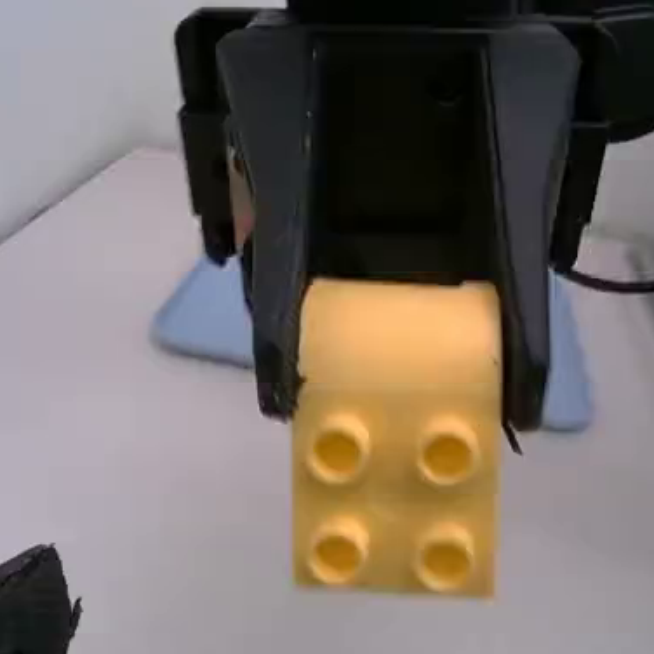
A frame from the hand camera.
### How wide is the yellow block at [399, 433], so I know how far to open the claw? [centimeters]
3.0cm

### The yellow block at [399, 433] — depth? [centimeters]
10.0cm

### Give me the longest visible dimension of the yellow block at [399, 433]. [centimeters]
4.7cm

